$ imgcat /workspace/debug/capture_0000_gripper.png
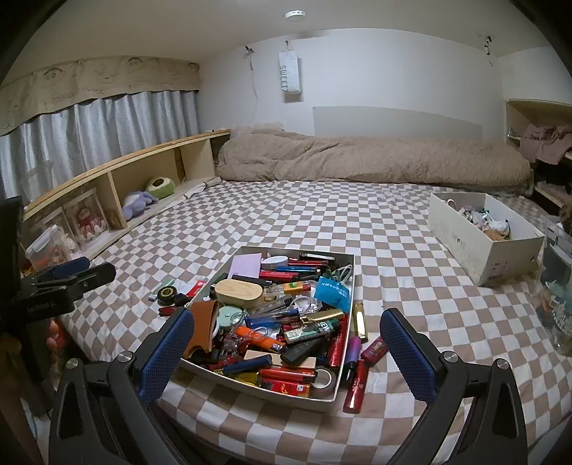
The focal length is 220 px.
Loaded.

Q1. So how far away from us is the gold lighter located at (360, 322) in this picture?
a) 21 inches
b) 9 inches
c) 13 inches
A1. c)

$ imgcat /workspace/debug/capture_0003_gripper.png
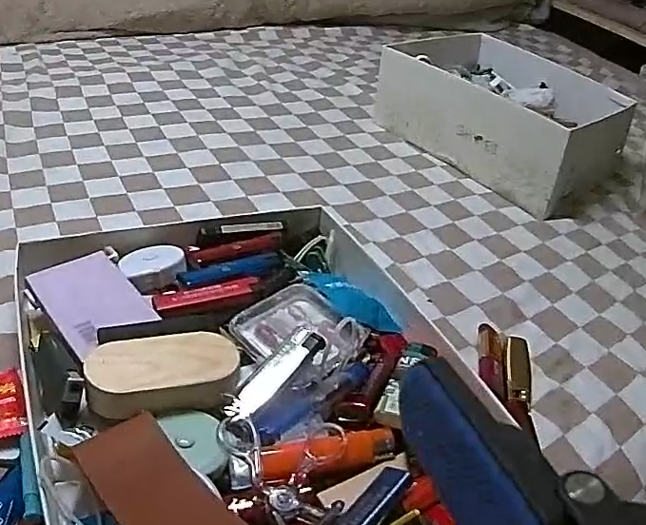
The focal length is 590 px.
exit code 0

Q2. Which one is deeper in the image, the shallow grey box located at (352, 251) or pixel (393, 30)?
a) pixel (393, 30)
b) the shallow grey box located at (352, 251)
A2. a)

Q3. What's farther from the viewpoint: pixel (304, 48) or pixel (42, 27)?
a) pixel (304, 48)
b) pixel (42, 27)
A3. a)

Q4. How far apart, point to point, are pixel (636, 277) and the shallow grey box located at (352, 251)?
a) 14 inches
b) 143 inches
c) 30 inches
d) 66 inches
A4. a)

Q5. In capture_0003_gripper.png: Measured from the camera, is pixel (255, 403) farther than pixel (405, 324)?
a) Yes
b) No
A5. b)

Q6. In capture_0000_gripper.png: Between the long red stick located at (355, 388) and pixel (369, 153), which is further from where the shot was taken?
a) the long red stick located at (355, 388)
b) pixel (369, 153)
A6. b)

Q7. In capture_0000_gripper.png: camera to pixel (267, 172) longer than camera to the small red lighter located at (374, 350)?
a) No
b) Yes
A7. b)

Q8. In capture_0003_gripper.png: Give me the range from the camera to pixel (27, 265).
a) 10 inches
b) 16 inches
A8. b)

